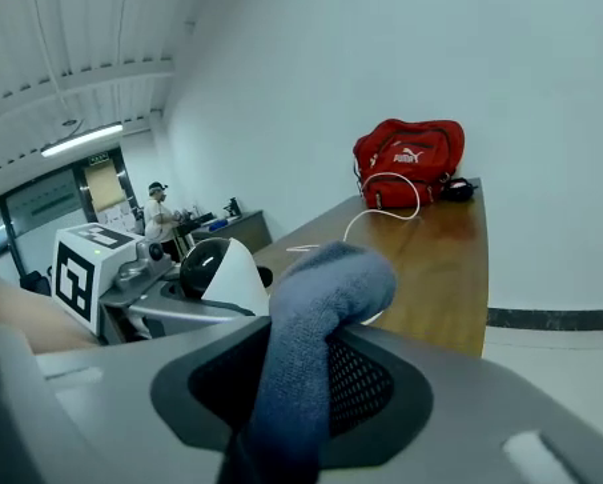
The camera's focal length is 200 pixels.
[request] Measure how far the folded dark blue cloth at (304, 340) and point (455, 282) are from each other. Use centimetres.
[reply] Roughly 26.7 cm.
[request] Measure how far point (248, 164) and point (362, 90) are from each other. Use centimetres.
[reply] Roughly 107.5 cm.
[request] Measure how far point (233, 64) and point (366, 131) are from each other. Use centimetres.
[reply] Roughly 119.1 cm.
[request] Measure how far point (470, 284) and point (193, 191) are from each other. Use centimetres.
[reply] Roughly 307.3 cm.
[request] What depth does the camera see point (248, 164) at? Use centimetres.
[reply] Roughly 153.1 cm.
[request] Point (366, 131) further away than the folded dark blue cloth at (304, 340)?
[reply] Yes.
